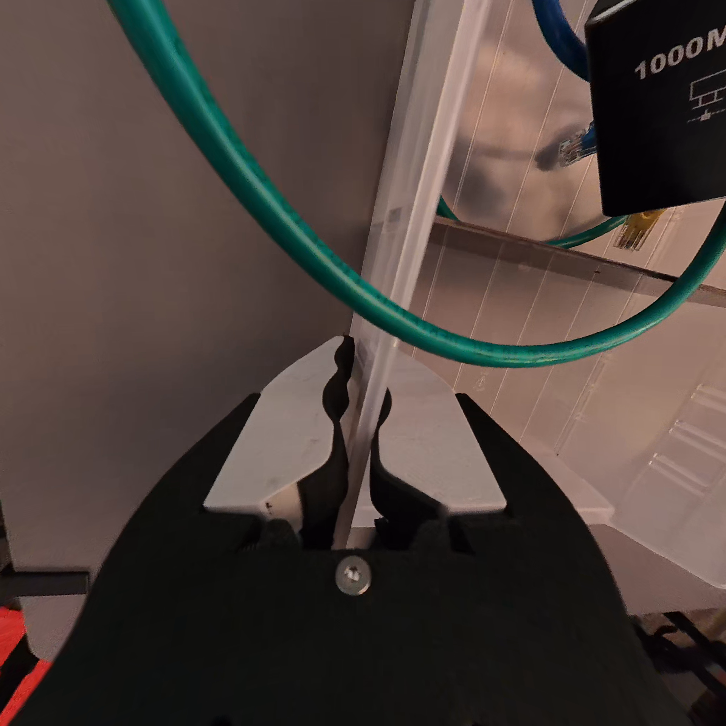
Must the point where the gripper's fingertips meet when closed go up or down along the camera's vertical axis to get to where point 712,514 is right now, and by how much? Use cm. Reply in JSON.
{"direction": "down", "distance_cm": 8.7}

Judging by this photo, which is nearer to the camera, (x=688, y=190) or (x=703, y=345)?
(x=688, y=190)

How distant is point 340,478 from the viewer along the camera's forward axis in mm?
78

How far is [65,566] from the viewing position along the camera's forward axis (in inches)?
7.69

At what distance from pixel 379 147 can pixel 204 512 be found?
0.160 m

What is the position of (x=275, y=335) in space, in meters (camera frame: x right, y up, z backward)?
(-0.048, 0.015, -0.167)

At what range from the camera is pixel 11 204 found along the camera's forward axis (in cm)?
12.5

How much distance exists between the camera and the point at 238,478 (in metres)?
0.069

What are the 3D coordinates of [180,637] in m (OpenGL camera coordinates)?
(-0.026, -0.039, -0.043)

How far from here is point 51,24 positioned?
0.109 metres

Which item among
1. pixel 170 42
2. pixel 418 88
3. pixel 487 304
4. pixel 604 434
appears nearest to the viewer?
pixel 170 42

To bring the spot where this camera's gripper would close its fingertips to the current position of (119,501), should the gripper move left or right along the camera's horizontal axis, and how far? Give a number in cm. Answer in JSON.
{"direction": "left", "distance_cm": 14.8}

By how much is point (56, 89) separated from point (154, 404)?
137mm

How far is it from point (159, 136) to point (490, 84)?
0.148 m

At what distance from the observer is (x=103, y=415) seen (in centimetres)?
16.4

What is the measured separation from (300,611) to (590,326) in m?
0.224

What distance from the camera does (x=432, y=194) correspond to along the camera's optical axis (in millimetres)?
69

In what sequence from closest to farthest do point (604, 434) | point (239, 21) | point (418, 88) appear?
point (418, 88) → point (239, 21) → point (604, 434)

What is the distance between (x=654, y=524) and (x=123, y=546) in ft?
0.835

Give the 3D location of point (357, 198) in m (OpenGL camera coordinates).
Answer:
(-0.003, 0.081, -0.149)

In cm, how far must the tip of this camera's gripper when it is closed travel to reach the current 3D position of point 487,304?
8.6

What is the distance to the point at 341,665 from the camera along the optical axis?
0.135 feet

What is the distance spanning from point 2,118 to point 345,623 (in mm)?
201

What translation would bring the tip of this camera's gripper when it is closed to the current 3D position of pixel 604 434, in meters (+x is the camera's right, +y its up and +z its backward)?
(0.165, -0.058, -0.064)

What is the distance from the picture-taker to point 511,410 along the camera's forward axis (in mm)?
214

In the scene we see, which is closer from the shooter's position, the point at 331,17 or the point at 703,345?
the point at 331,17

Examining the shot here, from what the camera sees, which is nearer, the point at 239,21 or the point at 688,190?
the point at 688,190
